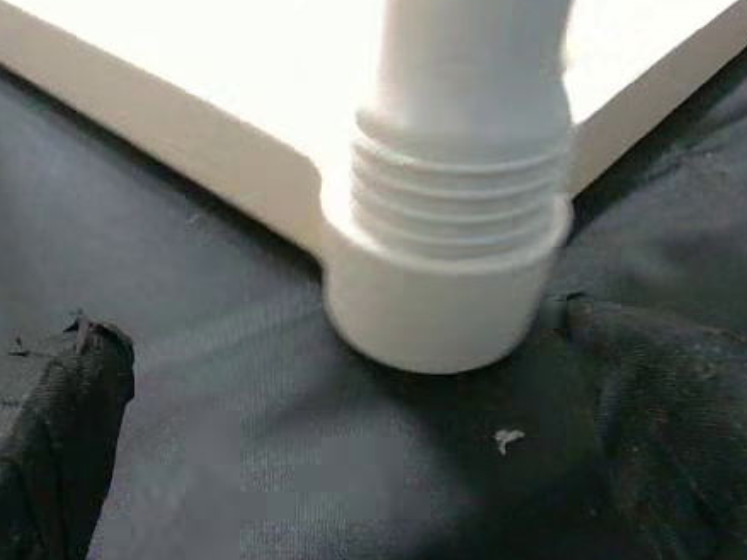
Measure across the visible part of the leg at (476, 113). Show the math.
Physical span ≈ 3.7 cm
Edges: (371, 97), (570, 128)
Span in pixels = √((570 - 371)² + (128 - 97)²) = 201 px
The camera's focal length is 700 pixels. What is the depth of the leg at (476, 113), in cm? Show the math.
Distance = focal length × physical span / span in pixels = 700 × 3.7 / 201 = 12.9 cm
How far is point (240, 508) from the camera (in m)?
0.136
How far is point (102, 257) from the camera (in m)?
0.195
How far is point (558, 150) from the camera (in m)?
0.127
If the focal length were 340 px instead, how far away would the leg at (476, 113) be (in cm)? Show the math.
Distance = focal length × physical span / span in pixels = 340 × 3.7 / 201 = 6.3 cm
